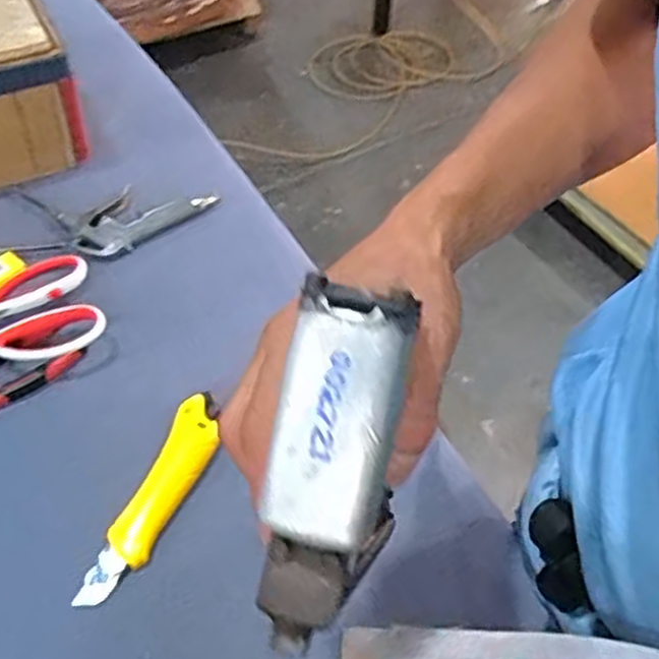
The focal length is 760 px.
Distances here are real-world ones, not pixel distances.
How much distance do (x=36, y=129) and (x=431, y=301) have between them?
538 millimetres

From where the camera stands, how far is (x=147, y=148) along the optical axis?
76.9 cm

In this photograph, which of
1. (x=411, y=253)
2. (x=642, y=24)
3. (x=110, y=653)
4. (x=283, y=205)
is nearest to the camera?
(x=411, y=253)

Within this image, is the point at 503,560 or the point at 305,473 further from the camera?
the point at 503,560

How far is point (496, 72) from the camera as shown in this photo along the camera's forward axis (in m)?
2.144

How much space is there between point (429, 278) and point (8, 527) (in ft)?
1.227

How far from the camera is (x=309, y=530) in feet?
0.859

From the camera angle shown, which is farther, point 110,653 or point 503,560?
point 503,560

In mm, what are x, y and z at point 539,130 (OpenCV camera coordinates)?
(100, -96, 368)

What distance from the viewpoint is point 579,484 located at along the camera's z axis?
40.7 centimetres

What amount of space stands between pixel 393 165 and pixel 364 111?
21.7cm

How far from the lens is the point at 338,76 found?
6.853ft

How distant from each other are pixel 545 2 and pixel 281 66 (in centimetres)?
85.8

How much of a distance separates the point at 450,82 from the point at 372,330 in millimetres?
1999

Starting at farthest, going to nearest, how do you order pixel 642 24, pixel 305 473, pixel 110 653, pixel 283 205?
pixel 283 205
pixel 110 653
pixel 642 24
pixel 305 473

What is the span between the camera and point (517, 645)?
328mm

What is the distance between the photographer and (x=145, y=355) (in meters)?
0.615

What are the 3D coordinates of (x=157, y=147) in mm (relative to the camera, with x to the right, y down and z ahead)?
(-177, -186, 767)

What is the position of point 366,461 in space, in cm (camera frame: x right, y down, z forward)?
(1.2, 4.5, 26.0)

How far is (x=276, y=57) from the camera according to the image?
7.000ft

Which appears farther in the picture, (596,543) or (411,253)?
(596,543)

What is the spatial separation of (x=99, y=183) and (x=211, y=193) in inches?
4.35

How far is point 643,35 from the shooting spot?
37.6 centimetres
